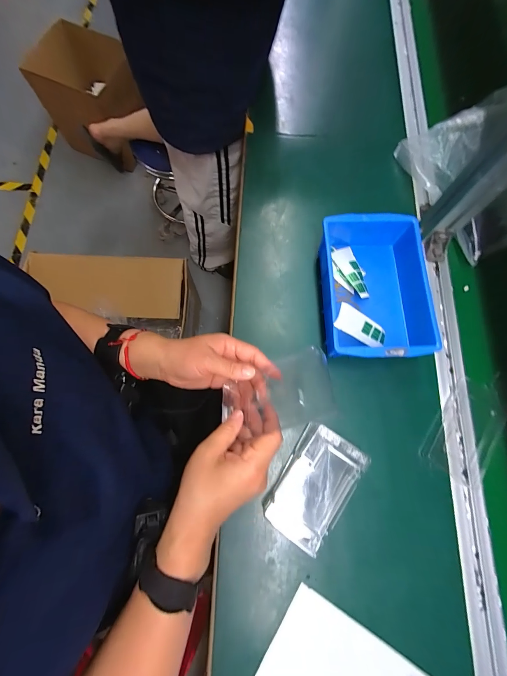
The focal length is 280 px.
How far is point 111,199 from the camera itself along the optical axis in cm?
134.1

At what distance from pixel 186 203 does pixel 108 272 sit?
311 mm

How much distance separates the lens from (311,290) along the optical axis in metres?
0.431

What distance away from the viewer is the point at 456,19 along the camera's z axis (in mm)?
804

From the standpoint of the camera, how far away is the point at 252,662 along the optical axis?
1.050 feet

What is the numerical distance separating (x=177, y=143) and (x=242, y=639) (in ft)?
2.665

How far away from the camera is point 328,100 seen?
684mm

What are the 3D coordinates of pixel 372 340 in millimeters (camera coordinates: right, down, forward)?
(160, 3, 380)

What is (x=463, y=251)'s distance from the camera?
0.439 metres

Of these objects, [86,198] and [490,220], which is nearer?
[490,220]

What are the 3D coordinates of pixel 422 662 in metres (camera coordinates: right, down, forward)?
(0.187, 0.360, 0.314)

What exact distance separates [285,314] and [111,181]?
136.5cm

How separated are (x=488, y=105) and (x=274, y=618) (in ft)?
2.477

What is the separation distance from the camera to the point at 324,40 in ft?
2.313

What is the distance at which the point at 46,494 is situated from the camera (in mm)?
204

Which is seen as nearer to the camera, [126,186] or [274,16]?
[274,16]

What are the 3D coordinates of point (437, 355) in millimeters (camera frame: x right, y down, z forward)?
(276, 27, 425)

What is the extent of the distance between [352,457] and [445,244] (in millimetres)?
357

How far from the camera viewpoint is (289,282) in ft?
1.427

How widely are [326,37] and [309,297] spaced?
0.743 m

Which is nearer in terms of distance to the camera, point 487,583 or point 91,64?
point 487,583

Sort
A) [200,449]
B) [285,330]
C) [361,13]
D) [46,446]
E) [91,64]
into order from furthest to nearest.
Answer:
1. [91,64]
2. [361,13]
3. [285,330]
4. [200,449]
5. [46,446]

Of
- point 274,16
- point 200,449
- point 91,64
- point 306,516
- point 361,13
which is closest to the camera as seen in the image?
point 200,449
